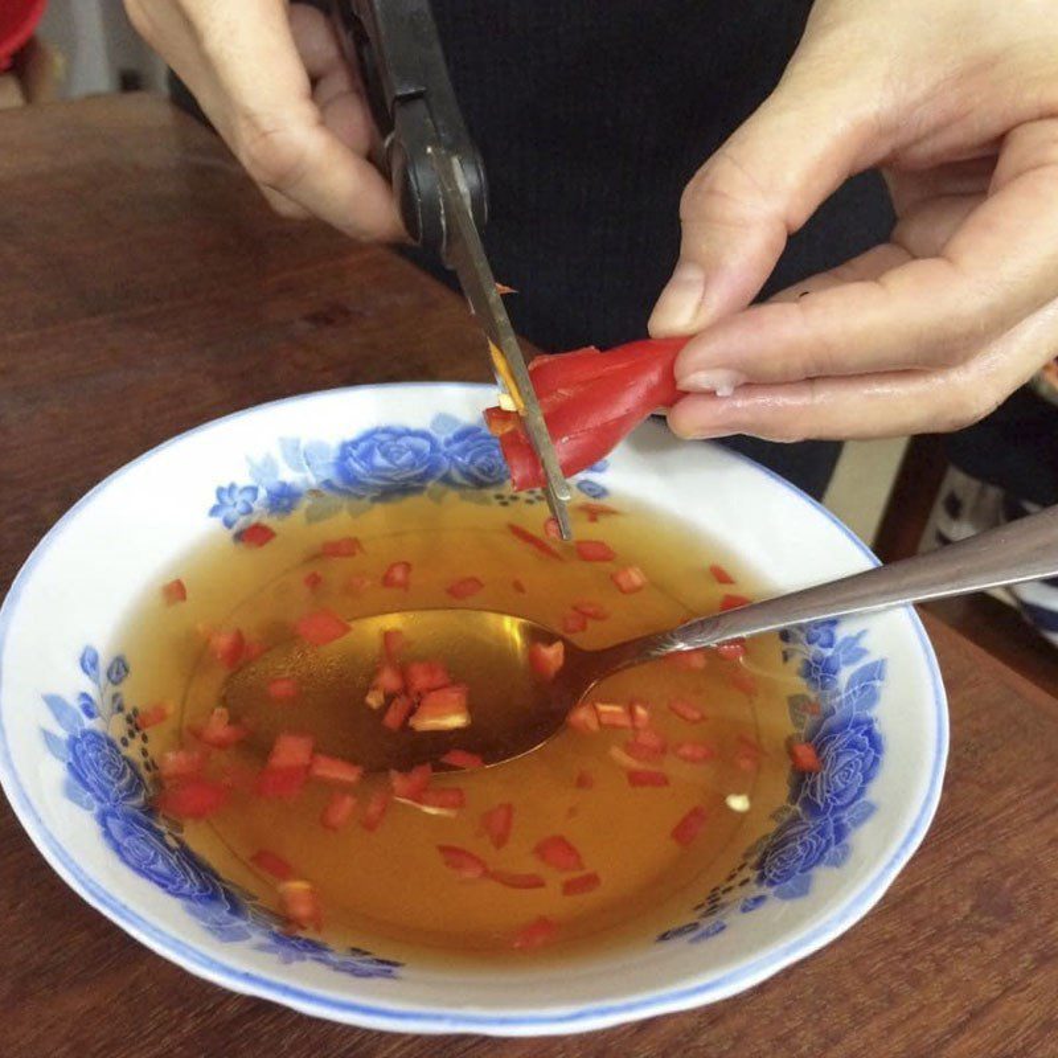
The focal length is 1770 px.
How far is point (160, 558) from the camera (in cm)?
36.5
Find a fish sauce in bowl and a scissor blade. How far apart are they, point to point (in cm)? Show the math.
Fish sauce in bowl: pixel (470, 821), depth ≈ 33.3 cm
Scissor blade: pixel (497, 329), depth ≈ 33.4 cm
Offset in the image plane ≈ 9.3 cm
Depth offset = 33.4 - 33.3 = 0.1 cm
Distance = sqrt(offset in the image plane^2 + depth offset^2) = sqrt(9.3^2 + 0.1^2) = 9.3 cm
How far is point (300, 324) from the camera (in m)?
0.454
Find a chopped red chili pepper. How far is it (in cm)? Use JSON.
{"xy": [590, 404], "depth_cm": 34.4}
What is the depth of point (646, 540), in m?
0.397
